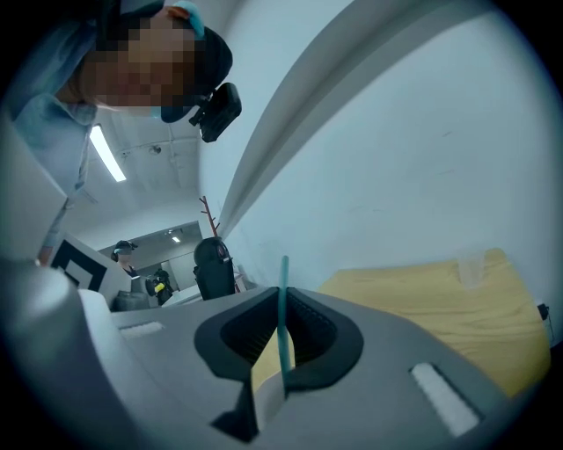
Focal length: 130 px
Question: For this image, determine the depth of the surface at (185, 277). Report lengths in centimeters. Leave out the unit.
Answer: 582.3

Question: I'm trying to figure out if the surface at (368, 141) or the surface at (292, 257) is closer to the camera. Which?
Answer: surface at (368, 141)

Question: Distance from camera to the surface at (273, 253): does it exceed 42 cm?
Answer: yes

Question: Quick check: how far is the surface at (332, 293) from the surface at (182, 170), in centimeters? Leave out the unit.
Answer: 334.4

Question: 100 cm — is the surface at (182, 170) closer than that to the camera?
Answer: no

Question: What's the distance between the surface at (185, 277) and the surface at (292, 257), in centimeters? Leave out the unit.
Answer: 771.4

